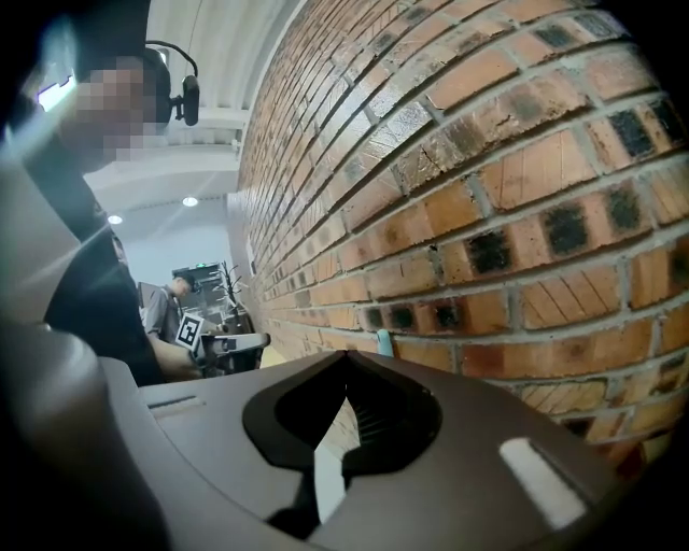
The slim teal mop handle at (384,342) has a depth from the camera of 25 cm.
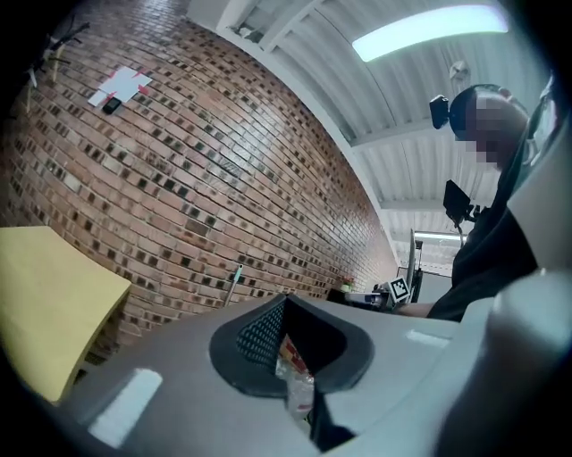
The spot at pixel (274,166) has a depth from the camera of 84 cm.
